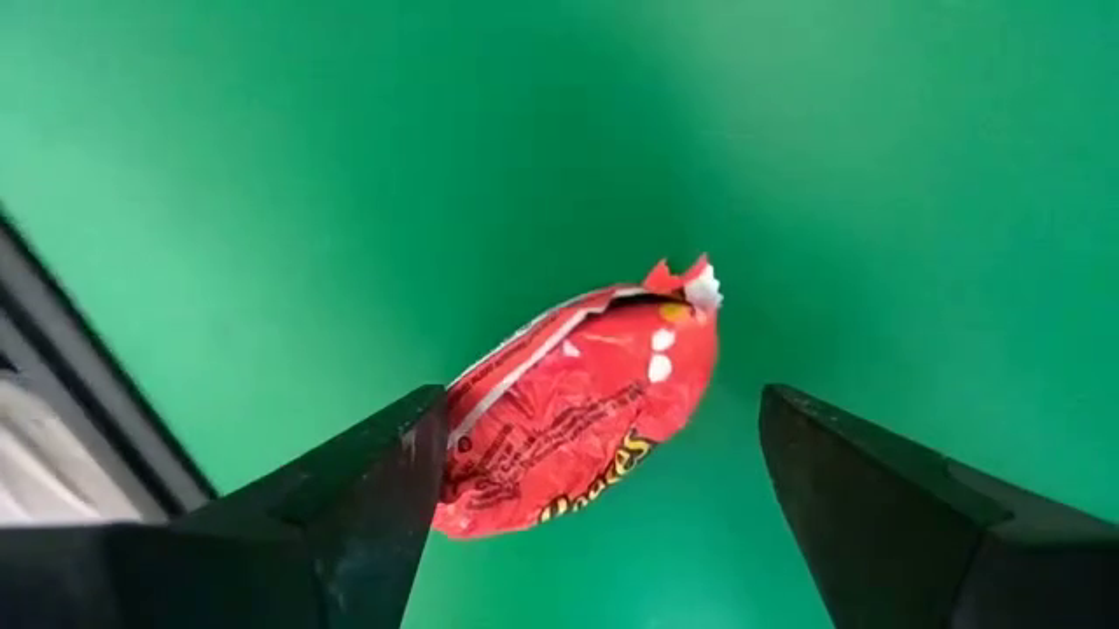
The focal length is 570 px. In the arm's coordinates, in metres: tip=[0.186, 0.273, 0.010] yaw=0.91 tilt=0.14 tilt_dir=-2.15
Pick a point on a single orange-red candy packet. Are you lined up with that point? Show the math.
Single orange-red candy packet: at (577, 420)
Where the gripper would land: (612, 408)
Offset right in the picture ≈ -0.006 m
Offset up in the picture ≈ 0.001 m
Picture right, in the arm's axes = (cos(yaw), sin(yaw)) = (cos(0.91), sin(0.91)) = (0.614, 0.790)
Picture up, in the arm's axes = (-sin(yaw), cos(yaw)) = (-0.790, 0.614)
Move = offset right * picture right + offset up * picture up = -0.006 * (0.614, 0.790) + 0.001 * (-0.790, 0.614) = (-0.004, -0.004) m
New position = tip + move = (0.186, 0.273) + (-0.004, -0.004) = (0.182, 0.269) m
Length of the move = sqrt((-0.004)^2 + (-0.004)^2) = 0.006 m
Lined up (within 0.02 m)? 0.006 < 0.02, so yes
